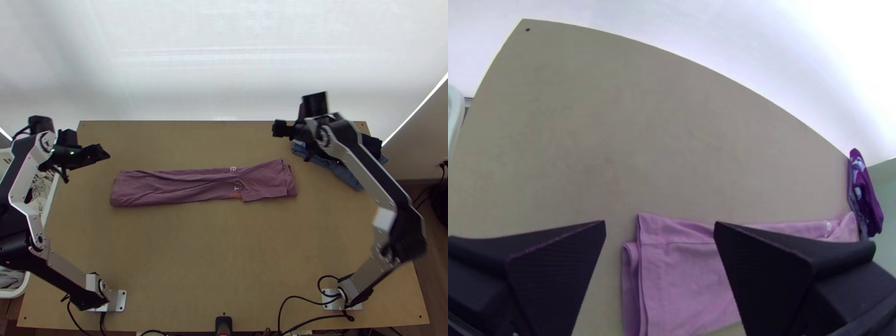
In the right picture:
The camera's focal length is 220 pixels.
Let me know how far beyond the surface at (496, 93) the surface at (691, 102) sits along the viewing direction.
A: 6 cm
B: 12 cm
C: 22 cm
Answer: B
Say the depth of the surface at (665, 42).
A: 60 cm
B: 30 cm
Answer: B
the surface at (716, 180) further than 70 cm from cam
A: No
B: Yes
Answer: A
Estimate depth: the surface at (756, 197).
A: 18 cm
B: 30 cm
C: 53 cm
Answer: B
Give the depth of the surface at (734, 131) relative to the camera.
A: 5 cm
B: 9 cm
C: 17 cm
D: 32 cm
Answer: D
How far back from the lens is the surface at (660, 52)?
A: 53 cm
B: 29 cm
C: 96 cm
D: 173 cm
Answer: B
